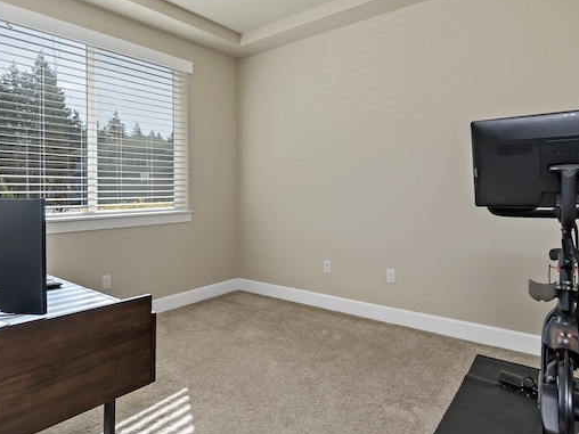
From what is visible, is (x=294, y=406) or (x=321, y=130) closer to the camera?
(x=294, y=406)

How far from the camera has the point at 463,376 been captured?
2.24 m

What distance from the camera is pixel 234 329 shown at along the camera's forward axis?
3.13 m

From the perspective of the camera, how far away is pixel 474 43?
8.88 ft

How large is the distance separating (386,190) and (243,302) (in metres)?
1.79

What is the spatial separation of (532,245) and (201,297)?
9.76ft

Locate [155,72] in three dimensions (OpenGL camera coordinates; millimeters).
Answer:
(-1201, 1308, -3581)

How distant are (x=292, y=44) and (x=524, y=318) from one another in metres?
3.09

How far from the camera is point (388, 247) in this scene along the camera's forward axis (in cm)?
323

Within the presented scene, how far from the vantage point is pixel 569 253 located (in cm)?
127

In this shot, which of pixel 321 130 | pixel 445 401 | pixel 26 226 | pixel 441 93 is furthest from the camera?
pixel 321 130

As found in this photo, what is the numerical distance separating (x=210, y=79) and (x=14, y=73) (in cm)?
171

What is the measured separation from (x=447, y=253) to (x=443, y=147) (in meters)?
0.81

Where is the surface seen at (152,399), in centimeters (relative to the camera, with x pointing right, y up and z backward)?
(-73, -97, -211)

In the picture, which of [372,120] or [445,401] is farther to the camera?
[372,120]

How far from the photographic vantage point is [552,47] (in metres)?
2.41

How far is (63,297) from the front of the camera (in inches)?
63.6

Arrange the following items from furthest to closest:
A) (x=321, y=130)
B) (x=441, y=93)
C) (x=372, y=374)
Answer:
(x=321, y=130) → (x=441, y=93) → (x=372, y=374)

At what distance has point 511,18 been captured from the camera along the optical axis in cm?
254

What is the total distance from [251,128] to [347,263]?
1799 mm

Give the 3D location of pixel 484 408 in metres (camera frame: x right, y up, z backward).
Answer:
(0.96, -0.94, -1.85)

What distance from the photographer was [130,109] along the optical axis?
11.2 feet
